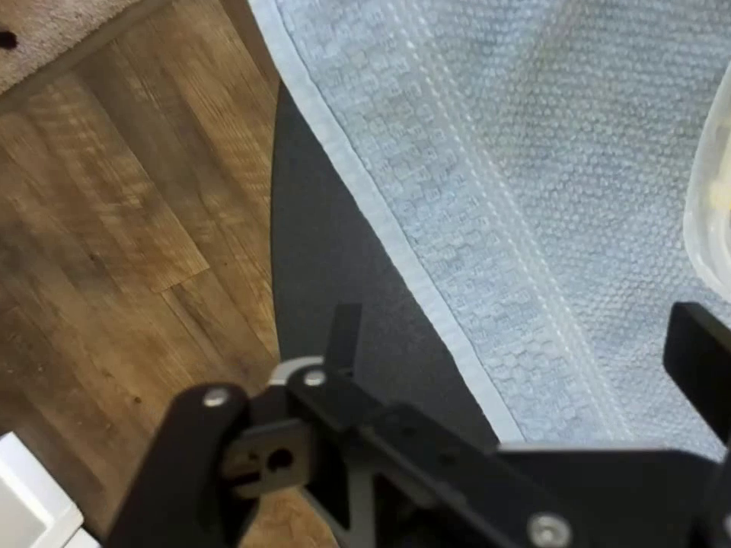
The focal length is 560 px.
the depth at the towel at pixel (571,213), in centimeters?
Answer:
25.4 centimeters
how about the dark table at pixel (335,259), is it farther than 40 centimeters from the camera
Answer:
no
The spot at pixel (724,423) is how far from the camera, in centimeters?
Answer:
12.3 centimeters
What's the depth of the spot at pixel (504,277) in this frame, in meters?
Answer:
0.273 meters
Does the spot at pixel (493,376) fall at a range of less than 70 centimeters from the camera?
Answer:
yes
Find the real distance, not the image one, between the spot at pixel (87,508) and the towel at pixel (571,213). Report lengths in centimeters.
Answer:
170.9 centimeters
